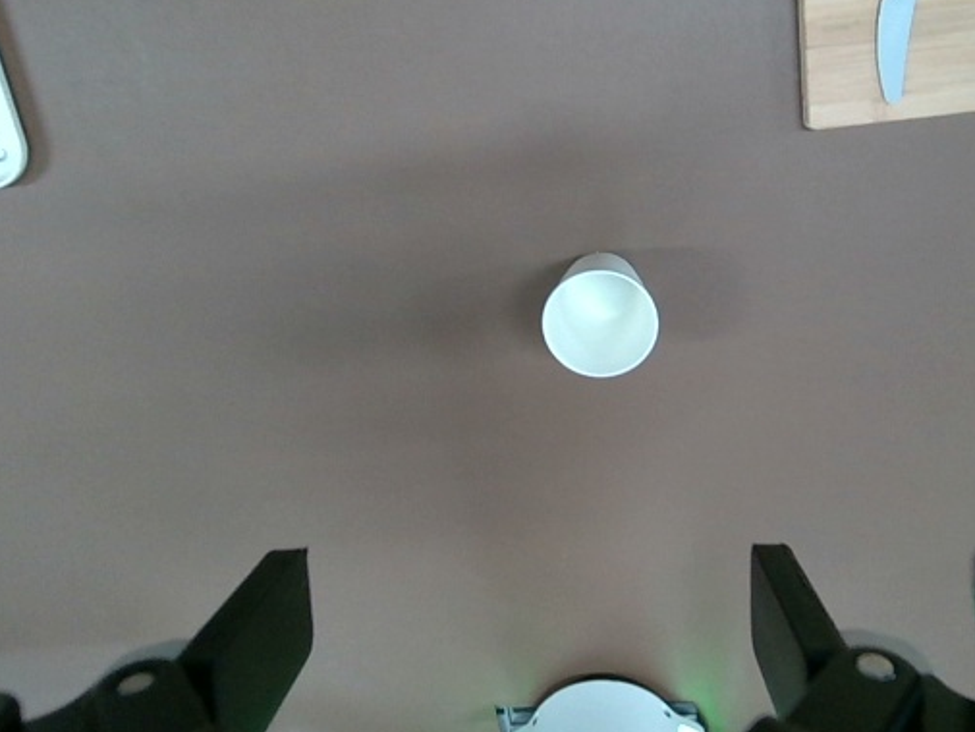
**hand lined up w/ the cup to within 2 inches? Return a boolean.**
true

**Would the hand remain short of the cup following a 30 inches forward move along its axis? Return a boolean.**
false

